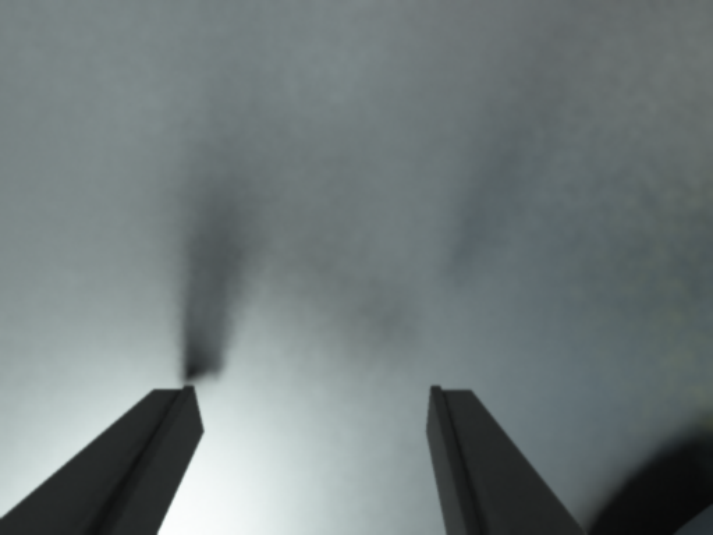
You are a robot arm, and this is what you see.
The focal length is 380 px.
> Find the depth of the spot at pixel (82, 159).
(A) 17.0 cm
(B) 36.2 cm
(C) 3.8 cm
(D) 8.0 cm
D
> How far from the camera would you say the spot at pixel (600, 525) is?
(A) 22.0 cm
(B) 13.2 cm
B
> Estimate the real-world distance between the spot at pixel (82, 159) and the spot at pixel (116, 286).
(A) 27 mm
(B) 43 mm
A
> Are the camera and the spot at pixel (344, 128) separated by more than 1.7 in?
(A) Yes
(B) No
A
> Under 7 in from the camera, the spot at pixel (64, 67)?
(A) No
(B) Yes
B
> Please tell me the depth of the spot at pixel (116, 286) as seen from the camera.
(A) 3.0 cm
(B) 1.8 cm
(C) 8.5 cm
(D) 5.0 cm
C
